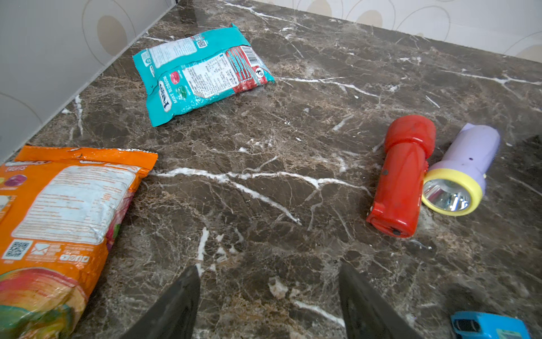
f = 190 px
Q: Along the approach direction, how far must the gripper still advance to reach the lilac flashlight at (x=454, y=180) in cm?
A: The lilac flashlight at (x=454, y=180): 8.5 centimeters.
Q: How far do the arm's fingertips sit from the outer red flashlight at (x=409, y=144) in cm?
A: My estimate: 19.1 centimeters.
Q: gripper has to go right for the lilac flashlight at (x=454, y=180)?
A: yes
Q: How much up or down, in gripper terms, separates the jaws' aim from the lilac flashlight at (x=454, y=180) in cm?
A: About 0.2 centimeters up.
